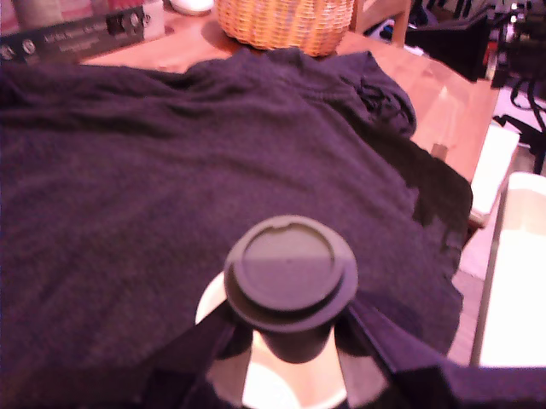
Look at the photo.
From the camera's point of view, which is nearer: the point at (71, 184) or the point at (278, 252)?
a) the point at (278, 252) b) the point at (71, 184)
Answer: a) the point at (278, 252)
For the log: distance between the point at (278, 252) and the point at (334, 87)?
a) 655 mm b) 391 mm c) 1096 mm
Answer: b) 391 mm
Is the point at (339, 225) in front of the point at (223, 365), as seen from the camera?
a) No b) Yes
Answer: a) No
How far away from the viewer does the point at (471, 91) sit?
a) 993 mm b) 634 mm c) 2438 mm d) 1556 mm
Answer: b) 634 mm
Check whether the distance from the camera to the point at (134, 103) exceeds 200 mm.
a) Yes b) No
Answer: a) Yes
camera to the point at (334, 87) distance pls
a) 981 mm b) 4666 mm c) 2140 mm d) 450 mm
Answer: d) 450 mm
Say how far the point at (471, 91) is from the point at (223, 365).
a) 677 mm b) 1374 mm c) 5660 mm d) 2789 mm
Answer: a) 677 mm
